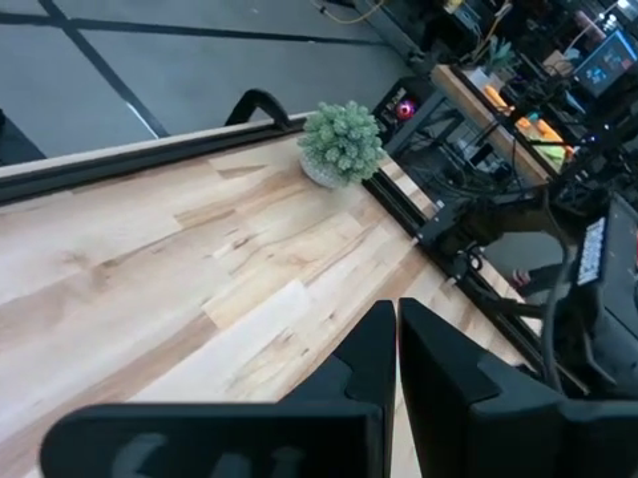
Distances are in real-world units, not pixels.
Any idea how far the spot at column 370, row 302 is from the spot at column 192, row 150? 34.4 centimeters
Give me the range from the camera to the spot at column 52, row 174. 48.0 centimeters
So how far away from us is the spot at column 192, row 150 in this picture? 63.3 centimeters
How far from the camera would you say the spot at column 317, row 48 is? 351.7 centimeters
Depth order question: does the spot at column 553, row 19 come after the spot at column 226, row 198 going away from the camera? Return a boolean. true
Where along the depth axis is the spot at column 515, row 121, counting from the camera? 194.5 centimeters
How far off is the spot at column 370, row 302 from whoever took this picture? 66.0 centimeters
